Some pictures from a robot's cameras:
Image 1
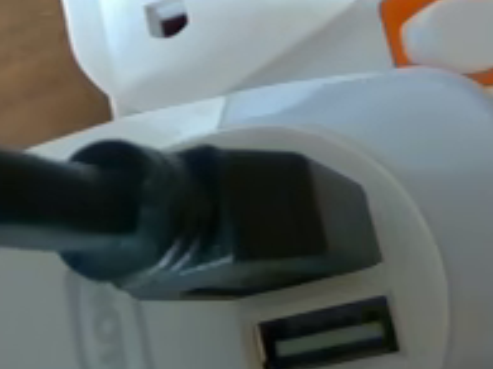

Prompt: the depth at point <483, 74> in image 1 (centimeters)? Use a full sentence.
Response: In camera coordinates, point <483, 74> in image 1 has a depth of 11.4 centimeters.

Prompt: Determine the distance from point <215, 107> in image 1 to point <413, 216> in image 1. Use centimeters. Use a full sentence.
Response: The distance separating point <215, 107> in image 1 and point <413, 216> in image 1 is roughly 2.6 centimeters.

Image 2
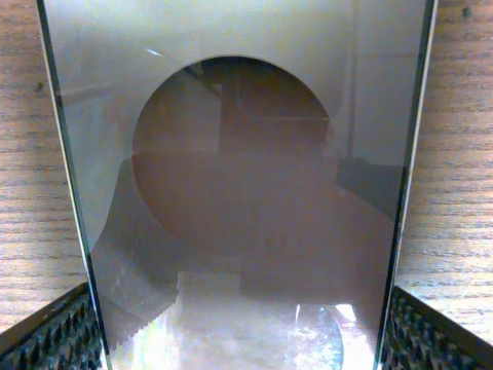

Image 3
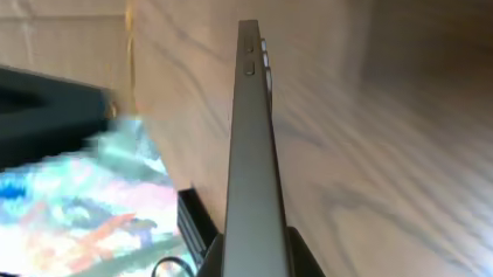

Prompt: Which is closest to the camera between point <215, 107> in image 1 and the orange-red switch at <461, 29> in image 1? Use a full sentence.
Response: Between point <215, 107> in image 1 and the orange-red switch at <461, 29> in image 1, the one closer to the camera is point <215, 107> in image 1.

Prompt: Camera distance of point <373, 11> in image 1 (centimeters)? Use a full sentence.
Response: The distance between the lens and point <373, 11> in image 1 is 11.4 centimeters.

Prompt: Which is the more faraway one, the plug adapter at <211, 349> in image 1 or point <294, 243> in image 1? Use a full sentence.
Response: Between the plug adapter at <211, 349> in image 1 and point <294, 243> in image 1, the greater distance from the camera belongs to the plug adapter at <211, 349> in image 1.

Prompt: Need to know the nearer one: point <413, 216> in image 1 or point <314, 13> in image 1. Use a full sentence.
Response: Point <413, 216> in image 1 and point <314, 13> in image 1 differ in depth, and the closer of them is point <413, 216> in image 1.

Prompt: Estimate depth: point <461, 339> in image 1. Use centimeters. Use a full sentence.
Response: Point <461, 339> in image 1 sits 7.7 centimeters from the camera.

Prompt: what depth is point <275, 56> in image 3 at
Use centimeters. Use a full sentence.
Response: The range from the camera to point <275, 56> in image 3 is 26.3 centimeters.

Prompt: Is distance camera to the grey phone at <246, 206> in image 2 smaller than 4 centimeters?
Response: Nope.

